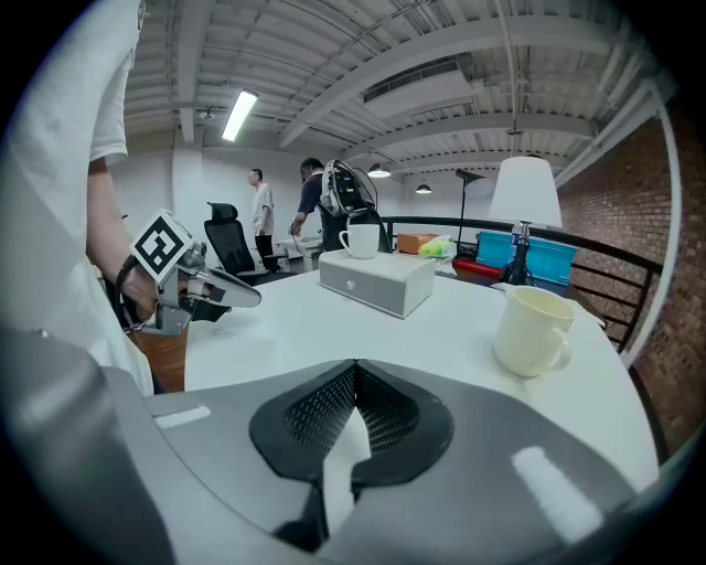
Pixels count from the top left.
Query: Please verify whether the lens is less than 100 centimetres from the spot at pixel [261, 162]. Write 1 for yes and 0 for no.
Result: 0
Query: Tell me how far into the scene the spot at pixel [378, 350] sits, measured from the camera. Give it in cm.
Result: approximately 21.1 centimetres
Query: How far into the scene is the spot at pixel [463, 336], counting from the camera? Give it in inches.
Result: approximately 8.8 inches
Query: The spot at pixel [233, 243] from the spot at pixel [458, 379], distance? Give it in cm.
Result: approximately 159.1 centimetres
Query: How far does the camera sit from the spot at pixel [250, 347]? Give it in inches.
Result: approximately 8.3 inches
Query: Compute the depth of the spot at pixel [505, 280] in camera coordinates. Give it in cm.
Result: approximately 39.2 centimetres
